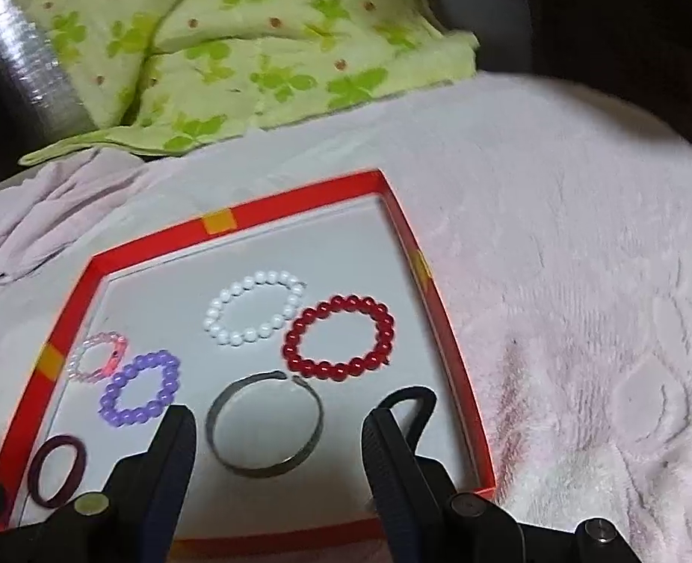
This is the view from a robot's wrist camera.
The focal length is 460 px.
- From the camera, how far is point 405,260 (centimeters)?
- It's about 30.6 cm away.
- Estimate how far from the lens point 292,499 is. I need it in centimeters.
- 19.3 cm from the camera.
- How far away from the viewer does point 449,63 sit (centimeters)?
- The depth is 60.1 cm.
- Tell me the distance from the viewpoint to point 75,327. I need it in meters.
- Its depth is about 0.319 m.
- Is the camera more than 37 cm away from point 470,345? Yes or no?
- No.
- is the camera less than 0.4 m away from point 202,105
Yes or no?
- No.
